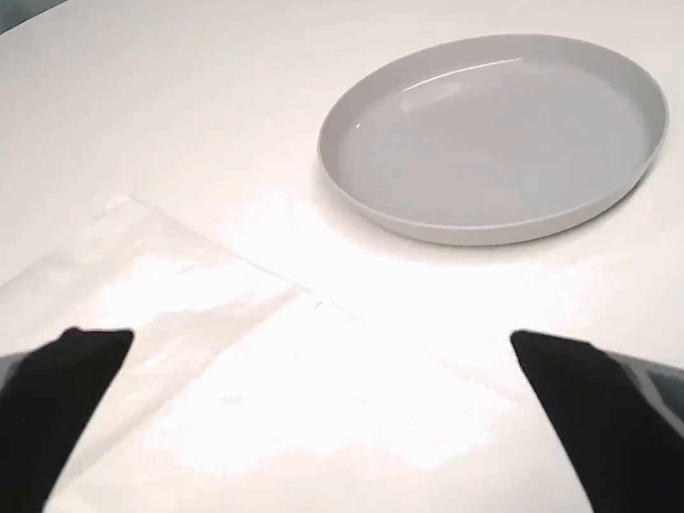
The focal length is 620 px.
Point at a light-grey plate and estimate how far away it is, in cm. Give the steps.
Location: (492, 137)
Endpoints: (319, 153), (666, 126)
Size in pixels = √((666 - 319)² + (153 - 126)²) = 348 px
Actual size ≈ 18.2 cm
Depth = focal length × actual size / size in pixels = 620 × 18.2 / 348 = 32.4 cm
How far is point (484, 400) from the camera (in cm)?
22.2
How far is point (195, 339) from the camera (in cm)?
27.9
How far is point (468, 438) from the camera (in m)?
0.212
